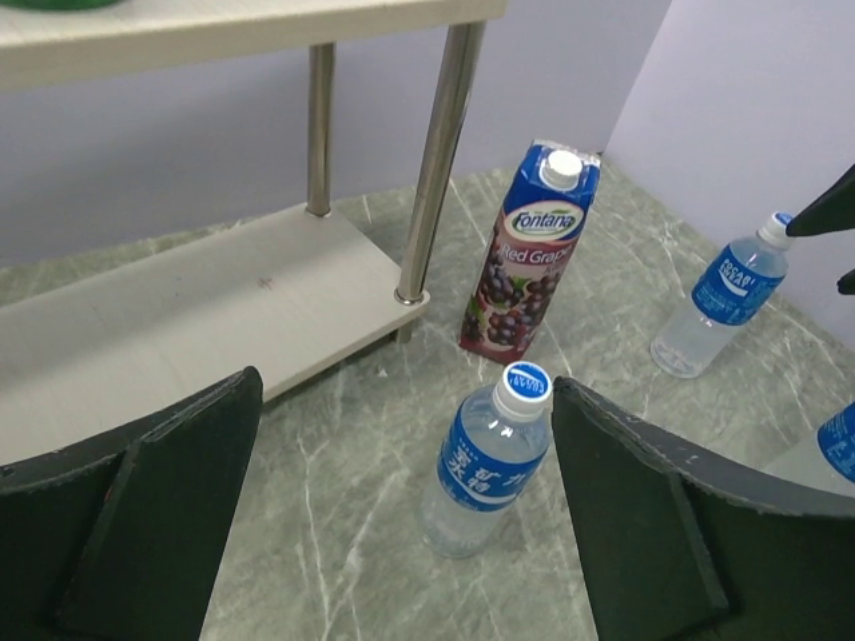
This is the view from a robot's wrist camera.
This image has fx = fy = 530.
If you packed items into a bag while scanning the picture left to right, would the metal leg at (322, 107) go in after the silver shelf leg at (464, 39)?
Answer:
No
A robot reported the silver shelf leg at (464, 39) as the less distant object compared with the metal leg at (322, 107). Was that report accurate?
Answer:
Yes
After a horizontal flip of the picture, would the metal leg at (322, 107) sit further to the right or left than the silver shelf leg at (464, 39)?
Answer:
Right
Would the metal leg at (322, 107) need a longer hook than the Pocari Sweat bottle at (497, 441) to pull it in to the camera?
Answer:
Yes
